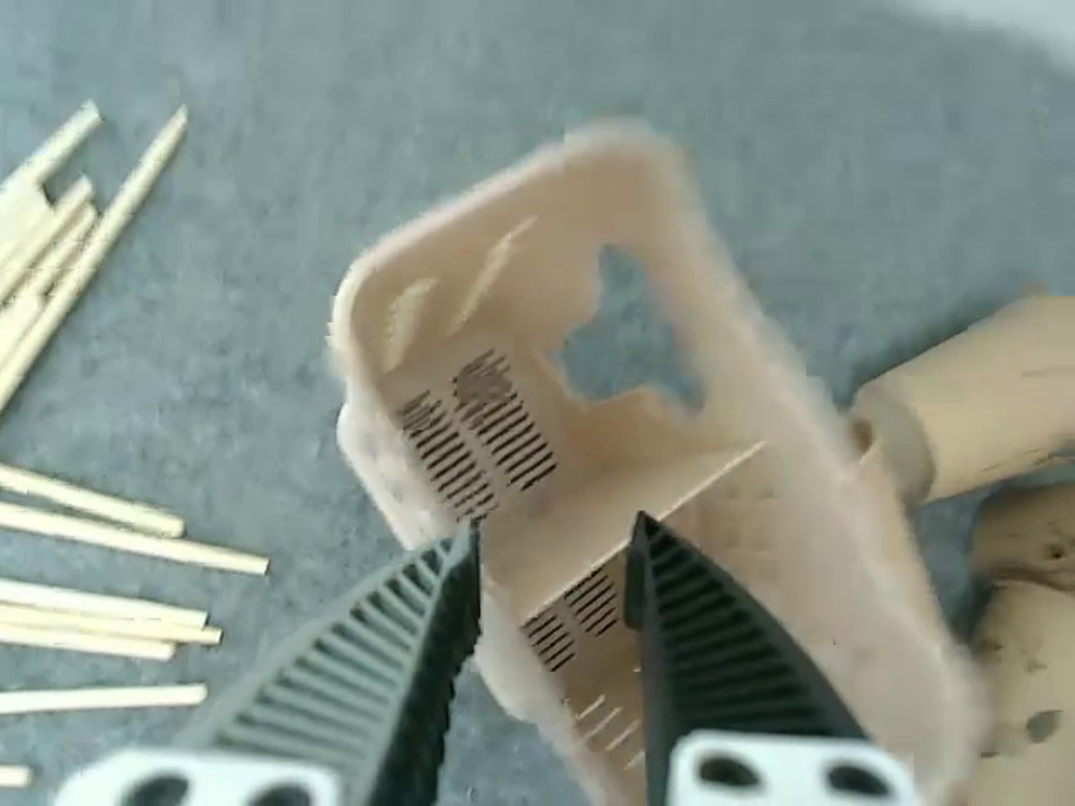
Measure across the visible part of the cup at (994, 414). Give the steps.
Physical size ≈ 6.8 cm
Opposite edges: (951, 337), (1026, 470)
Apparent size = √((1026 - 951)² + (470 - 337)²) = 153 px
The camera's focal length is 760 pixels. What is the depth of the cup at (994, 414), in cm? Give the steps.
Depth = focal length · physical size / apparent size = 760 · 6.8 / 153 = 33.8 cm
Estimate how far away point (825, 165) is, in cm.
37.7
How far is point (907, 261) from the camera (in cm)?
38.8
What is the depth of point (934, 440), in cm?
30.9
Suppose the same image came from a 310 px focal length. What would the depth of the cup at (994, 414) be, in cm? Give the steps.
Depth = focal length · physical size / apparent size = 310 · 6.8 / 153 = 13.8 cm
